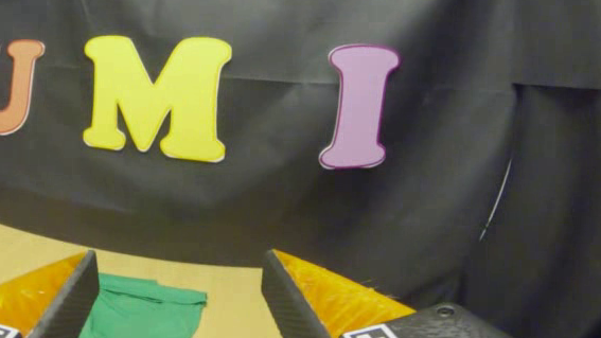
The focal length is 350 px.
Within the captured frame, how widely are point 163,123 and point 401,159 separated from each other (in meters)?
0.57

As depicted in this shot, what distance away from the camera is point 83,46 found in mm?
633

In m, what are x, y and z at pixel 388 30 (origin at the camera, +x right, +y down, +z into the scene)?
(0.228, -0.343, 0.717)

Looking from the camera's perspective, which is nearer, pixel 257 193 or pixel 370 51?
pixel 370 51

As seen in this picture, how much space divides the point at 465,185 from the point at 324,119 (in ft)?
1.51

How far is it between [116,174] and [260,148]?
0.35m

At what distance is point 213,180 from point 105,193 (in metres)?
0.28

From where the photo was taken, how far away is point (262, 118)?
738mm

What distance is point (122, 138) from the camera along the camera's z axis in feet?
2.32

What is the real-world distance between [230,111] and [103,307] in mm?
583

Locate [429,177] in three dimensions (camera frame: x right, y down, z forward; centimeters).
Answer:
(33.8, 3.8, 83.1)

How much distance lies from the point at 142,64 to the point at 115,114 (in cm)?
15.4

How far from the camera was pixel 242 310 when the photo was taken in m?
0.74

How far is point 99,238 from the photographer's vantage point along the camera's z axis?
0.79 m

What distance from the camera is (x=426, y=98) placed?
77.4 cm

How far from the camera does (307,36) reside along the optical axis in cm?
70.8

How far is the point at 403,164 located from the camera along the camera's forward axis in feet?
2.67

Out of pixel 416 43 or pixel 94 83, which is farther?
pixel 416 43

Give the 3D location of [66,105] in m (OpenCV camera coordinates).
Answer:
(-0.561, -0.162, 0.662)

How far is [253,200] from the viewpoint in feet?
2.61
